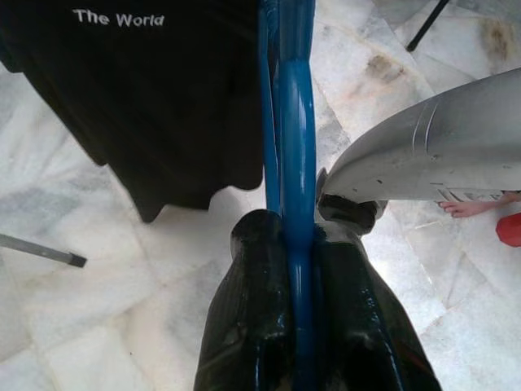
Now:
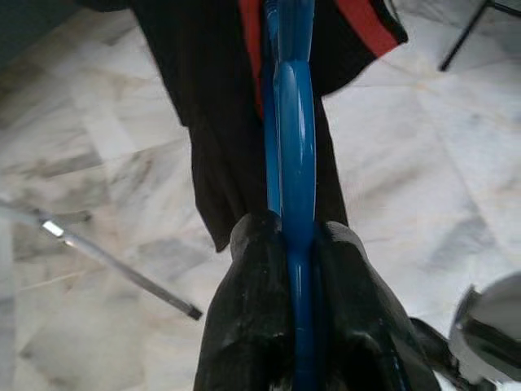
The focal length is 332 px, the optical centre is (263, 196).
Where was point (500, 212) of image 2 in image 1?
[352, 114]
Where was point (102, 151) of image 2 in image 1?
out of view
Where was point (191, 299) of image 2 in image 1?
[69, 247]
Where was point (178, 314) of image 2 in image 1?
[59, 266]
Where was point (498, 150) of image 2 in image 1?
[348, 59]
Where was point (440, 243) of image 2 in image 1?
hidden
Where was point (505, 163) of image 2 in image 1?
[353, 70]
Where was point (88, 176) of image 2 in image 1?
out of view
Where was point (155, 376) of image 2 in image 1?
[47, 333]
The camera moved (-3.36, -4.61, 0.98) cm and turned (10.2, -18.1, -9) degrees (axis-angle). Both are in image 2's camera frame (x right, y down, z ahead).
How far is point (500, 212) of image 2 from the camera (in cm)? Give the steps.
Match in image 1: (352, 114)
Lens distortion: small
Corrected for the turn = (352, 114) rotated by (-10.2, 18.1, 9) degrees = (484, 193)
Parallax in y = 193 - 212 = -19 px
Pixels from centre = 193 - 196 = -3 px
Depth = (focal length · move down - pixels from centre · move ahead) / parallax = (332 · (-4.61) - (-3) · 0.98) / (-19) = (-1530.52 - (-2.94)) / (-19) = -1527.58 / (-19) = 80.4 cm
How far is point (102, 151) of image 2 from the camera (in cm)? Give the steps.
Match in image 1: out of view, so can't triangulate
Depth ≈ 105.1 cm
